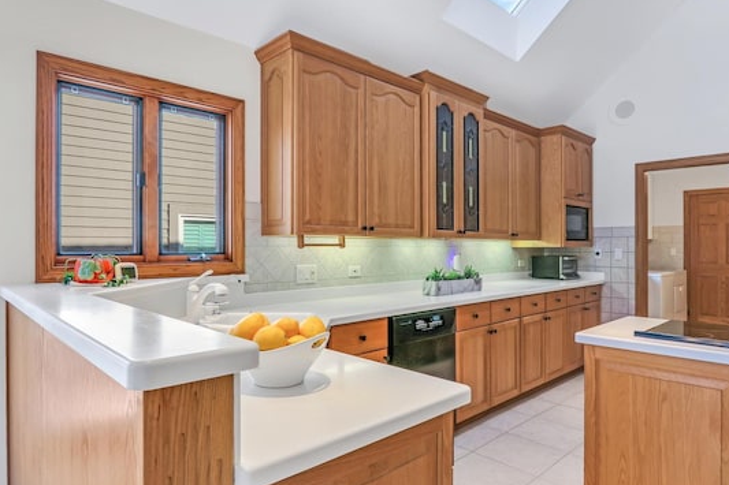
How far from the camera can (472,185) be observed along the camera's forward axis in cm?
364

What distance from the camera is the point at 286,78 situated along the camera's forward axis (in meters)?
2.51

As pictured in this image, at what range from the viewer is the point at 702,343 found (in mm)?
1637

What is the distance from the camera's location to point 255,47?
2.62 m

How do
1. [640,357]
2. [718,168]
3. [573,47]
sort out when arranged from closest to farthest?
[640,357], [573,47], [718,168]

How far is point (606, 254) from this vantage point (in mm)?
4711

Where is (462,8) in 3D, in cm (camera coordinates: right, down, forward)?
(69, -164, 324)

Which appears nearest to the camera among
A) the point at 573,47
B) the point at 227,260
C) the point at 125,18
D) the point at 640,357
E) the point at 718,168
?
the point at 640,357

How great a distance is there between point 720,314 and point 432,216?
18.9 ft

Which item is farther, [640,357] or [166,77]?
[166,77]

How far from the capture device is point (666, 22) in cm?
427

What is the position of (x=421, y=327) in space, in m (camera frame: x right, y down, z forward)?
(0.34, 0.50, 2.72)

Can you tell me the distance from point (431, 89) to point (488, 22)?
2.57ft

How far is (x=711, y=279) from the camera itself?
6613 millimetres

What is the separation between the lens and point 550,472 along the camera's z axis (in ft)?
8.25

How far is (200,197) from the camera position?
2542 millimetres

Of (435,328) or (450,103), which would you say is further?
(450,103)

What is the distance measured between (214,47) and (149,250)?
113 cm

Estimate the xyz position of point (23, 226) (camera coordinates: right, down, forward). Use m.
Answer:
(-1.41, -0.07, 1.92)

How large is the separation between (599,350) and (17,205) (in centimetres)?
245

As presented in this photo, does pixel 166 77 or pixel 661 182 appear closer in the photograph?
pixel 166 77

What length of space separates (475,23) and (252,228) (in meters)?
2.21

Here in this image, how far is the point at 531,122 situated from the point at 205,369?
4.68m
